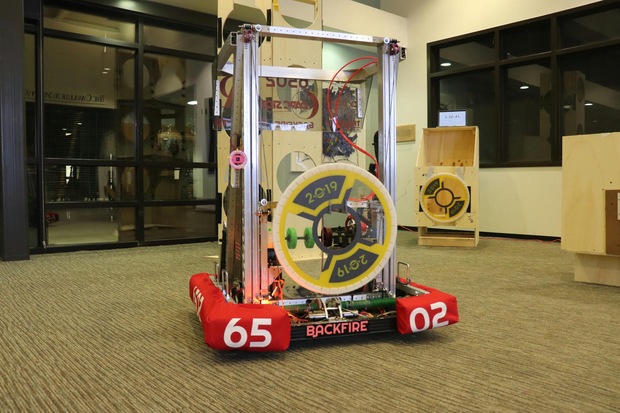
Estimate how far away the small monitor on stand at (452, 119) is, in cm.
519.9
